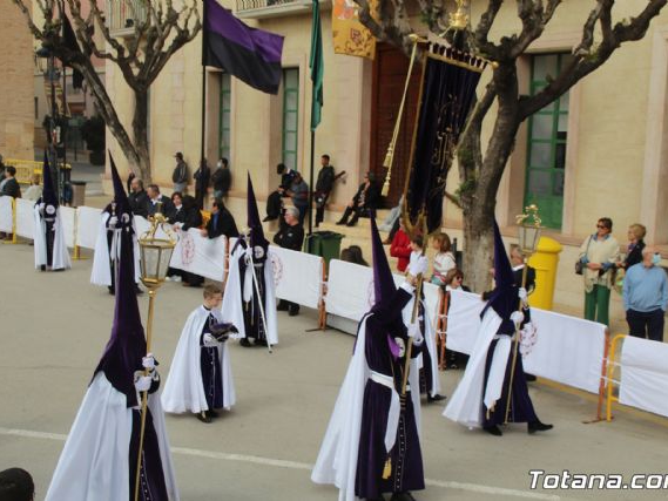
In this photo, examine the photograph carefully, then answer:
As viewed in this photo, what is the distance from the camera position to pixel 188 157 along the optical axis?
26.3 metres

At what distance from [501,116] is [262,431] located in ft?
19.2

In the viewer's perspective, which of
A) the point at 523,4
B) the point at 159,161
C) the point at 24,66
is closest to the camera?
the point at 523,4

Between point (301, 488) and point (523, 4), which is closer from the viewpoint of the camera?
point (301, 488)

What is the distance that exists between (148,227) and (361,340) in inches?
459

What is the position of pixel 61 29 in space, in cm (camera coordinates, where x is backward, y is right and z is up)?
(-2530, -751, 609)

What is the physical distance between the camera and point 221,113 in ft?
84.8

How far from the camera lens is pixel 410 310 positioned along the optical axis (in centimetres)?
1066

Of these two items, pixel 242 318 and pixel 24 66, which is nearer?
pixel 242 318

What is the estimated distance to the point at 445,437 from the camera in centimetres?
922

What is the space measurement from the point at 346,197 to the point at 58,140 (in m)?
9.82

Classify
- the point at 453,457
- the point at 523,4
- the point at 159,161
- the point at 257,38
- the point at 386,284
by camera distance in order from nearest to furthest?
the point at 386,284 → the point at 453,457 → the point at 523,4 → the point at 257,38 → the point at 159,161

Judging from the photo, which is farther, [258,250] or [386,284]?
[258,250]

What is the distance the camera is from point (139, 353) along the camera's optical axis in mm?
6552

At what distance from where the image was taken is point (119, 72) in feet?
96.5

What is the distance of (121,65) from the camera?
22800mm

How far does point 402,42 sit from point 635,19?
322 cm

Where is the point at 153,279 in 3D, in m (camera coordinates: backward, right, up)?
(-6.78, -1.34, -0.22)

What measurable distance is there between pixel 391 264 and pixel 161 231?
441 cm

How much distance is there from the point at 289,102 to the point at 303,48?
1.66 meters

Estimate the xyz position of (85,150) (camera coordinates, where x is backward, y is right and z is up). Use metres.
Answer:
(-60.42, -16.39, 6.57)

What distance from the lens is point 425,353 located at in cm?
1023

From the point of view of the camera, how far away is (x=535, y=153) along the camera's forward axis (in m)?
17.2
